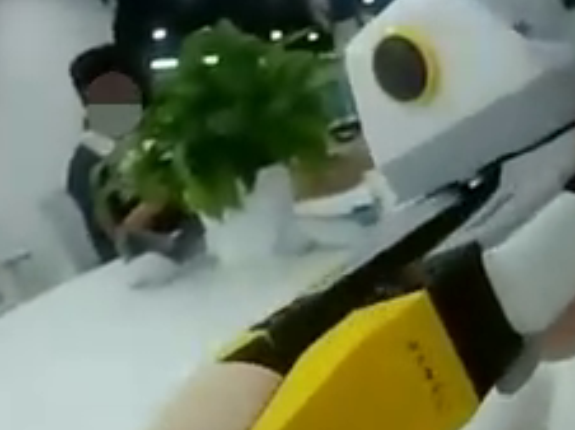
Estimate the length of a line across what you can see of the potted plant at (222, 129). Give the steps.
Real size ≈ 21.0 cm
Endpoints: (156, 96), (292, 164)
Size in the image = √((292 − 156)² + (164 − 96)²) = 152 px
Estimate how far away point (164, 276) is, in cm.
86.2
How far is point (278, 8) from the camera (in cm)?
476.6
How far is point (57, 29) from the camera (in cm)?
334.7
